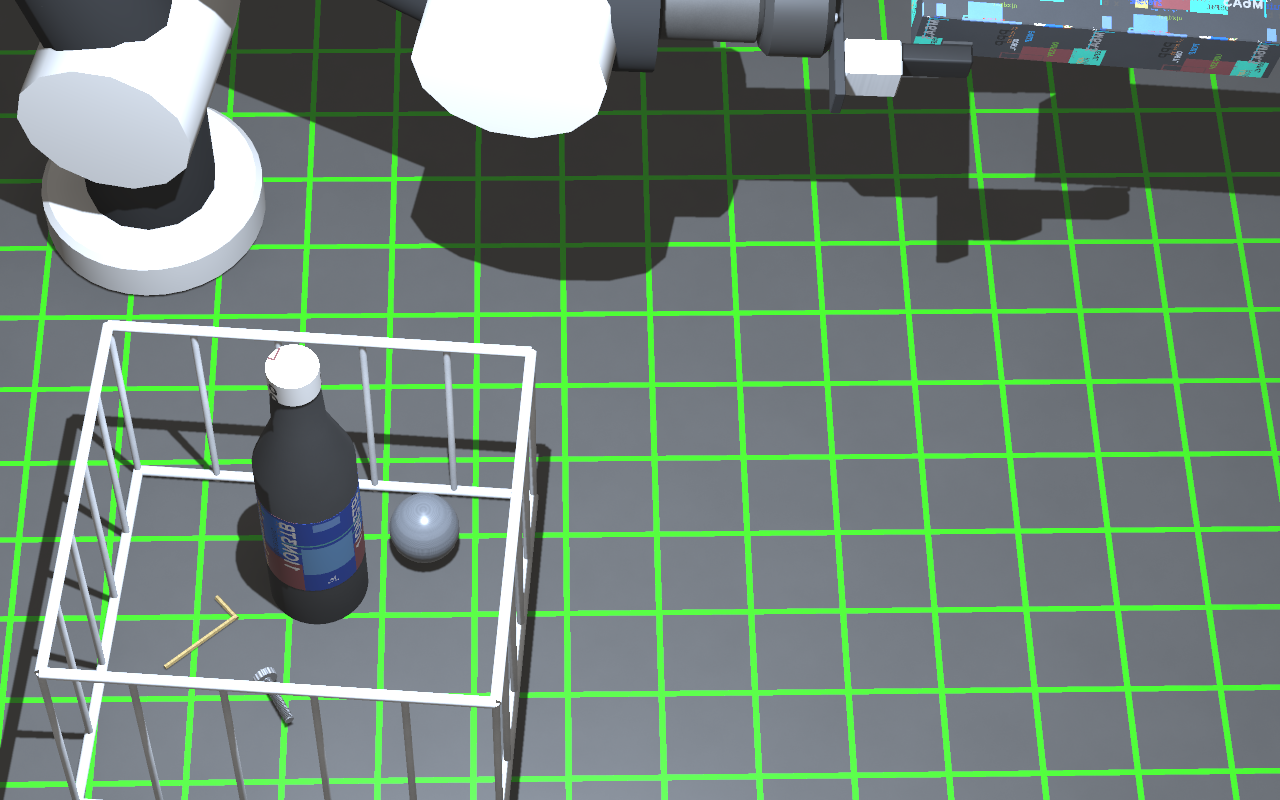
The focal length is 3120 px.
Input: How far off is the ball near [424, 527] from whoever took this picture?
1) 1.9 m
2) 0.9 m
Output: 1)
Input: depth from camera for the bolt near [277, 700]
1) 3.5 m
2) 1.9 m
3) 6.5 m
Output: 2)
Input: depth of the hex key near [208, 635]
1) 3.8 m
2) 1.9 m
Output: 2)
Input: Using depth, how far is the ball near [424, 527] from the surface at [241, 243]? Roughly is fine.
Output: 0.3 m
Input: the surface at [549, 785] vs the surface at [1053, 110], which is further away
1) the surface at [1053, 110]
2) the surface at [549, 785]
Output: 1)
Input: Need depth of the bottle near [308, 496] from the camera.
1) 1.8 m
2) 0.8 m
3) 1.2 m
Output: 1)
